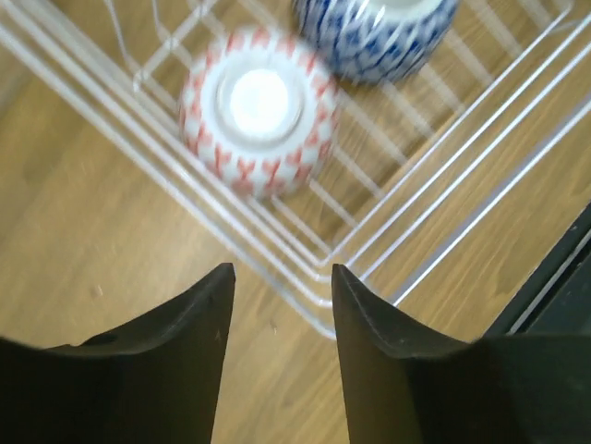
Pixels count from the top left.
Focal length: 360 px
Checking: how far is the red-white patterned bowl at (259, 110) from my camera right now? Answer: 21 centimeters
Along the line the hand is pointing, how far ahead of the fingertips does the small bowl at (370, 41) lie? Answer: 15 centimeters
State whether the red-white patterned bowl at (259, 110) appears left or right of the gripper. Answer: left
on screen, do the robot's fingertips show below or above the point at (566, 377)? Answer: above
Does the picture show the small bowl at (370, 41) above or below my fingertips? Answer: above
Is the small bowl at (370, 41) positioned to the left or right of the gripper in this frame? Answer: right
